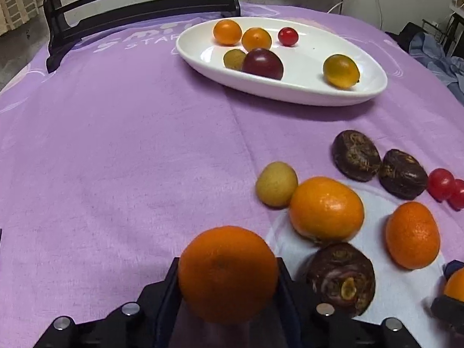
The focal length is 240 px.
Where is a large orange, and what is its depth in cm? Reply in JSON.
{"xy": [227, 274], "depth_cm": 9.1}
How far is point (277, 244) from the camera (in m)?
0.134
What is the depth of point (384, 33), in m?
0.412
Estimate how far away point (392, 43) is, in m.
0.367
